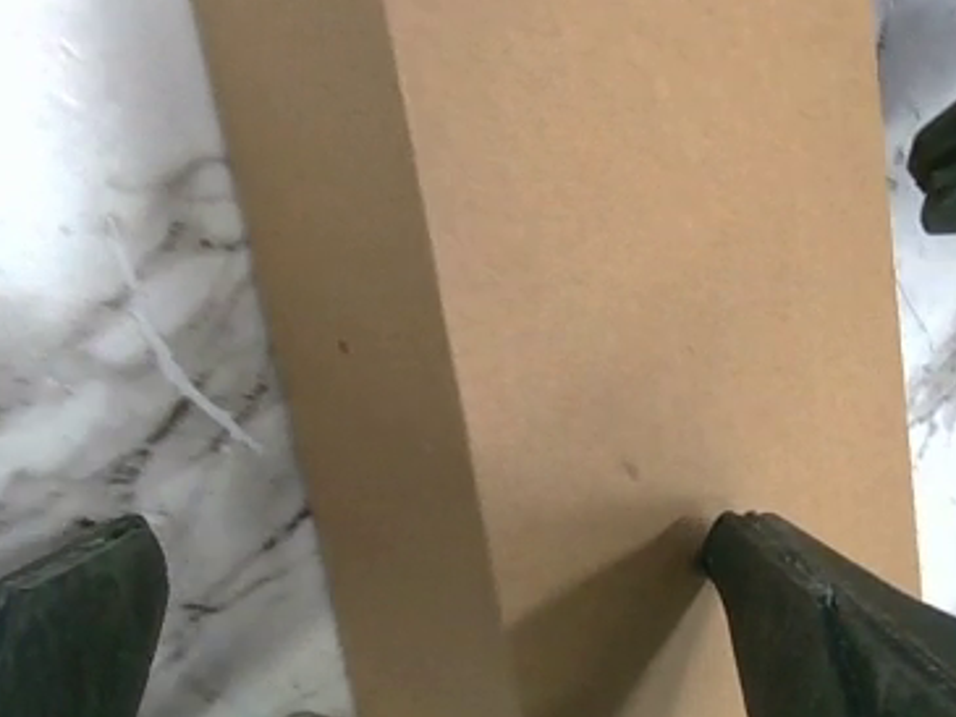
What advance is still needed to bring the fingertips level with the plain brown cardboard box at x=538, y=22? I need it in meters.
0.03 meters

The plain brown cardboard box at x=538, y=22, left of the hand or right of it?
right

